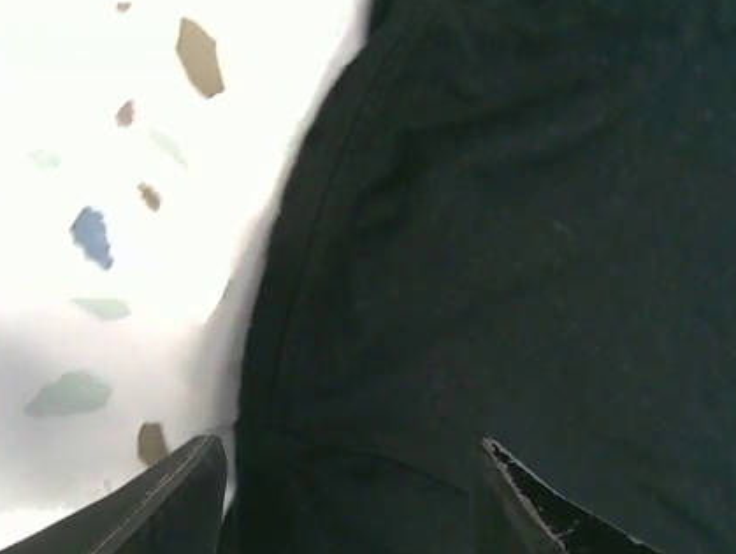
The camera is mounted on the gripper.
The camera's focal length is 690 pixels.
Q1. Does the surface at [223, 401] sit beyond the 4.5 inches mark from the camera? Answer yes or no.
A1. Yes

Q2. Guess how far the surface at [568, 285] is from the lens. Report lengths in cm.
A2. It's about 26 centimetres away.

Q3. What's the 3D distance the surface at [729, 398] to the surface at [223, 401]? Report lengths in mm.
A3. Around 255 millimetres, point to point.

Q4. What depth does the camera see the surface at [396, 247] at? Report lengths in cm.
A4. Around 22 centimetres.

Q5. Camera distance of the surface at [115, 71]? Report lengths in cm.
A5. I'd say 18 centimetres.

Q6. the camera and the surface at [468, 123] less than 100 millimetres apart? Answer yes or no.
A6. No

